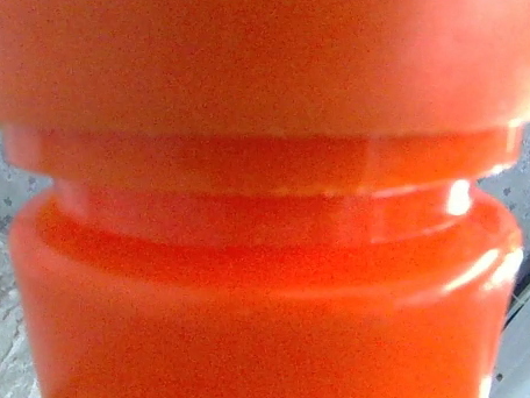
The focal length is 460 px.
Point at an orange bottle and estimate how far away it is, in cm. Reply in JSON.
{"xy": [265, 265], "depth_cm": 4.6}
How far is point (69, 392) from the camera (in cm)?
5.2
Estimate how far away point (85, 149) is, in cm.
4.6
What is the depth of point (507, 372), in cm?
40.4
